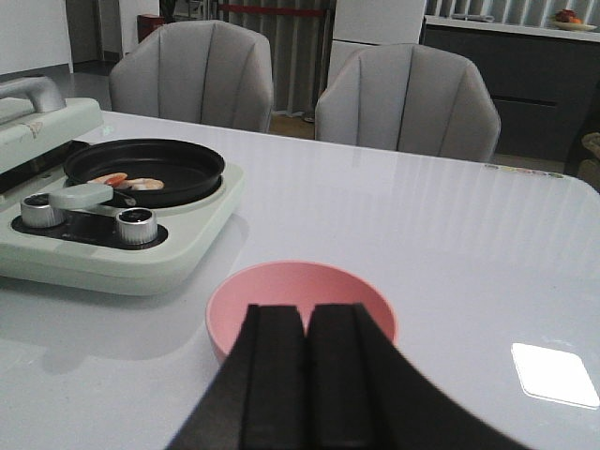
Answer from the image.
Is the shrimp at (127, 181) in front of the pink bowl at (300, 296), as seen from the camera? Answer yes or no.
no
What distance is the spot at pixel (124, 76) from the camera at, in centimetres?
roughly 131.9cm
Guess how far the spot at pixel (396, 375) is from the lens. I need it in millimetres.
roughly 80mm
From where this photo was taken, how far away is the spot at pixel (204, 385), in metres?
roughly 0.335m
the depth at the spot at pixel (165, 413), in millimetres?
roughly 312mm
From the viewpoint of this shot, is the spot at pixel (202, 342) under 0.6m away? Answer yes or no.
yes
